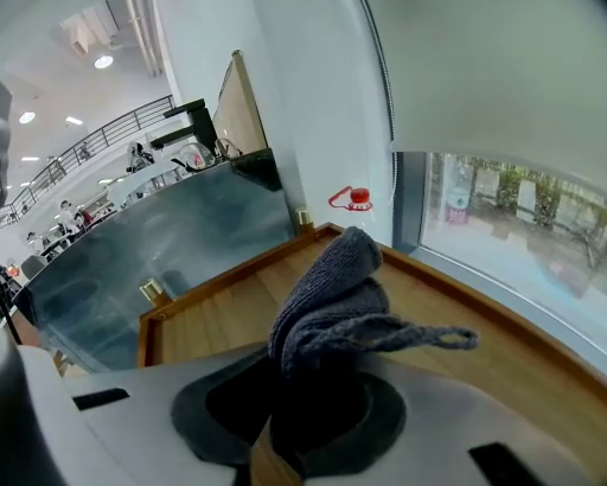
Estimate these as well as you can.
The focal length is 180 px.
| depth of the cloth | 8 cm. |
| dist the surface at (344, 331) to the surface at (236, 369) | 5 cm. |
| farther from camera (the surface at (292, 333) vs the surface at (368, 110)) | The surface at (368, 110). |
